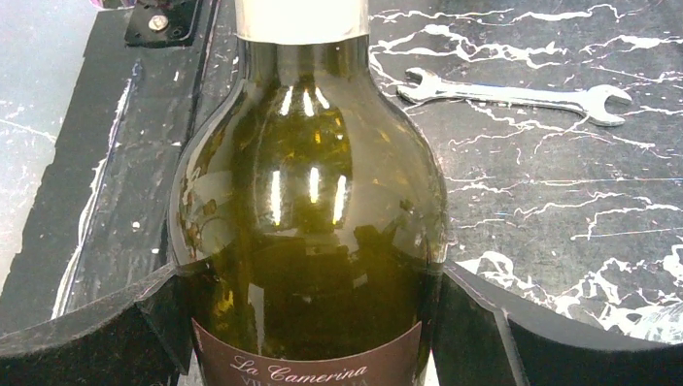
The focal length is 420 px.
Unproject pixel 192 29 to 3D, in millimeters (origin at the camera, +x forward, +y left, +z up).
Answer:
(410, 147, 161)

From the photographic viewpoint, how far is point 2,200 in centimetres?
33.9

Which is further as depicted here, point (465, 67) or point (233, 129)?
point (465, 67)

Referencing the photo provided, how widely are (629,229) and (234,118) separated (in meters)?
0.29

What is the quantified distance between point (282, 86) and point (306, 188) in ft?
0.08

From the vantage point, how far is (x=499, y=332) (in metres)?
0.08

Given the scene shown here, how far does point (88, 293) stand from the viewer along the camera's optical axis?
0.30 m

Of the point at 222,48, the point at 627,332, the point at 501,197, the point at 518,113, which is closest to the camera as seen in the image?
the point at 627,332

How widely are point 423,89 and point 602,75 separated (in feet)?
0.46

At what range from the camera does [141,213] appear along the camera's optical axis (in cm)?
32.7

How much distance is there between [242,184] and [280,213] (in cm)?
1.1

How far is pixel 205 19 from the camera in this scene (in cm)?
42.1

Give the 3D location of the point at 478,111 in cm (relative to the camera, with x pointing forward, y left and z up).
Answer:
(34.1, -10.8, 6.5)

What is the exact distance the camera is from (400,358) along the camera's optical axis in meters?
0.10

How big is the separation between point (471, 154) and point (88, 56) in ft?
1.23

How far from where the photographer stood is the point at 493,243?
291 millimetres

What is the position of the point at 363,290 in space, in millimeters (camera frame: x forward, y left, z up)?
(91, -5, -21)

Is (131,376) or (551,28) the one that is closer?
(131,376)

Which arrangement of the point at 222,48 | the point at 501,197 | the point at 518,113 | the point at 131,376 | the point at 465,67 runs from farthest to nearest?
the point at 222,48 → the point at 465,67 → the point at 518,113 → the point at 501,197 → the point at 131,376

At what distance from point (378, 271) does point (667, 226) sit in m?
0.28

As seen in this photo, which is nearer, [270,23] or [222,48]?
[270,23]

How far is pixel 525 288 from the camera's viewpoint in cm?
27.6

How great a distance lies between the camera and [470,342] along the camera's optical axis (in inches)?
3.91
